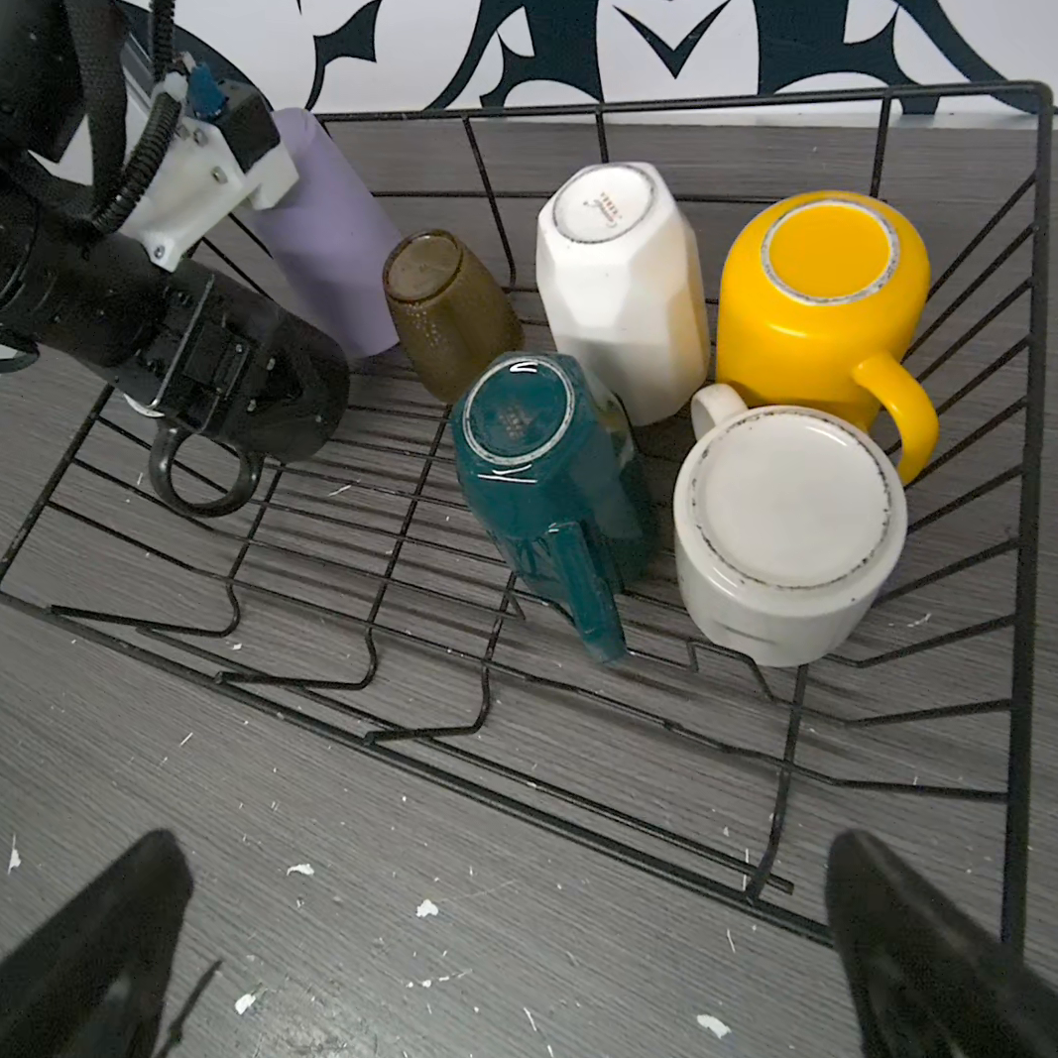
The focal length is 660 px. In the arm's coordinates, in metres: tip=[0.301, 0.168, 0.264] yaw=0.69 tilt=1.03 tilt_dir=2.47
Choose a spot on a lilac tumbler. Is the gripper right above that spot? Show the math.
Lilac tumbler: pixel (321, 230)
Where the gripper would land: (684, 880)
Error right in the image ≈ -0.148 m
Error up in the image ≈ 0.304 m
Image right, in the arm's axes = (cos(yaw), sin(yaw)) = (cos(0.69), sin(0.69)) = (0.771, 0.637)
Image up, in the arm's axes = (-sin(yaw), cos(yaw)) = (-0.637, 0.771)
Move = error right · image right + error up · image up = -0.148 · (0.771, 0.637) + 0.304 · (-0.637, 0.771) = (-0.308, 0.140) m
Target = tip + move = (0.301, 0.168) + (-0.308, 0.140) = (-0.007, 0.308) m
Distance to move = √((-0.308)² + 0.140²) = 0.338 m
Lined up (within 0.02 m)? 0.338 ≥ 0.02, so no
